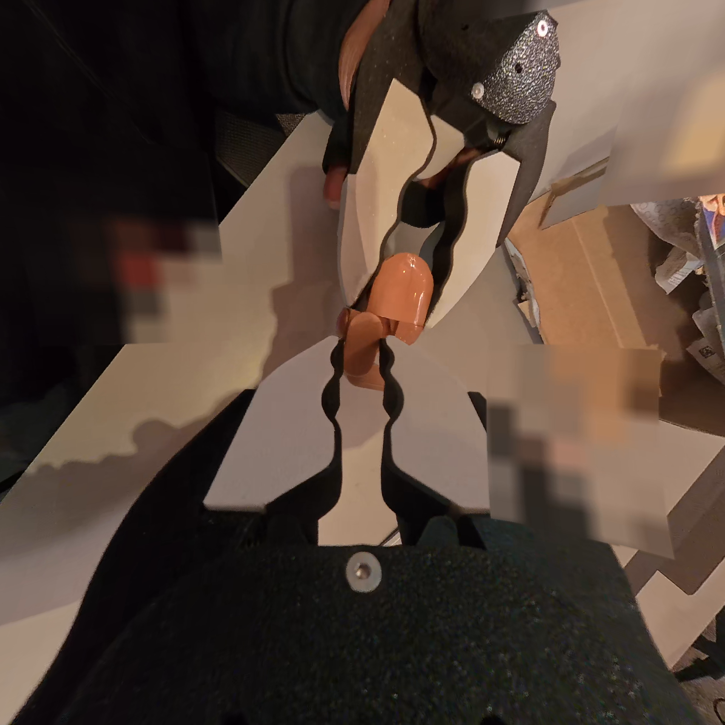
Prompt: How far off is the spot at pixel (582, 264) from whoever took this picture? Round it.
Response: 29 cm

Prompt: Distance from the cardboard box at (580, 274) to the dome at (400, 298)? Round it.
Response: 25 cm

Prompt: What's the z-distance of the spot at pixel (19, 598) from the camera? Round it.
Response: 25 cm

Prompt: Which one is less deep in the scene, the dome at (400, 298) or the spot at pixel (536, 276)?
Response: the dome at (400, 298)

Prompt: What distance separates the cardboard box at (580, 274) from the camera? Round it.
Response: 29 cm

